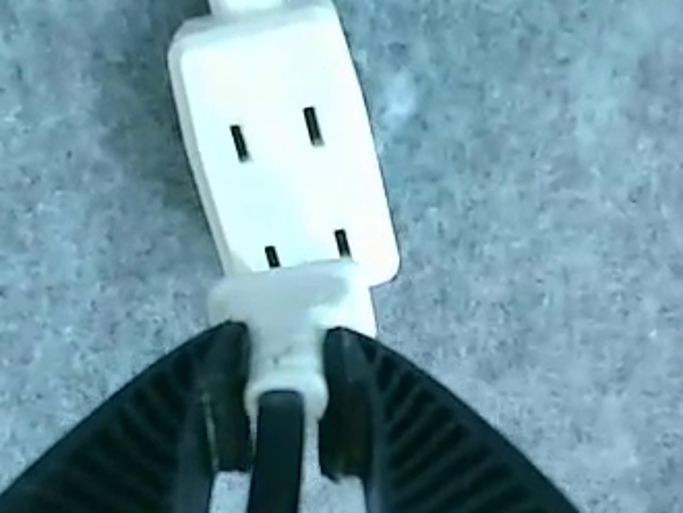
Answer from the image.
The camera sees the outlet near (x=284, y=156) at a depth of 148 mm.
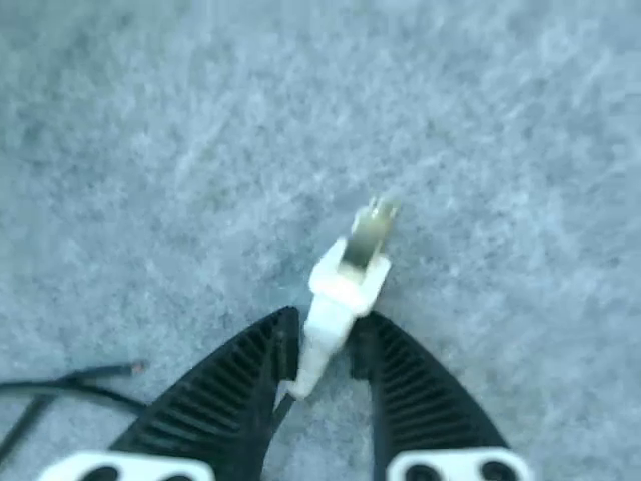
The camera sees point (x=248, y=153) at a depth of 113 mm.
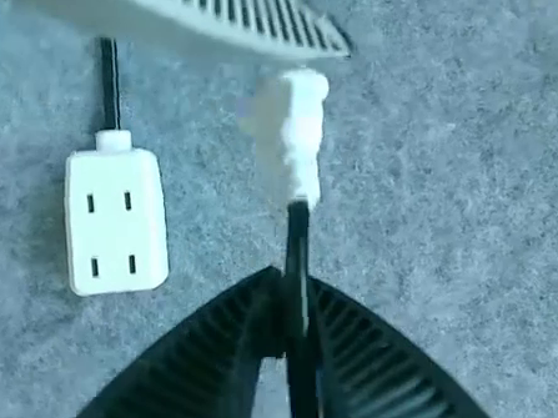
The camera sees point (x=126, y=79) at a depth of 206 mm.
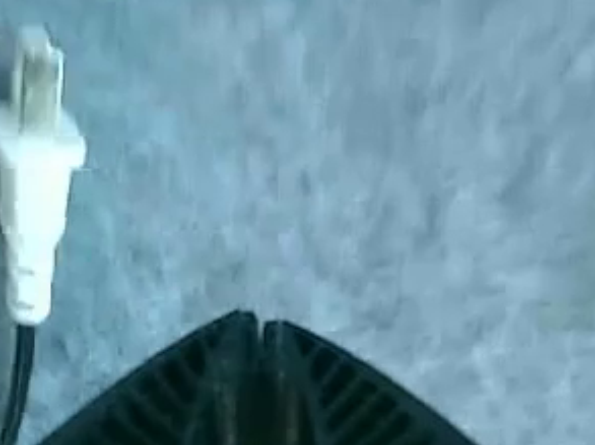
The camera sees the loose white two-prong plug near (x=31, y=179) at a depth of 171 mm.
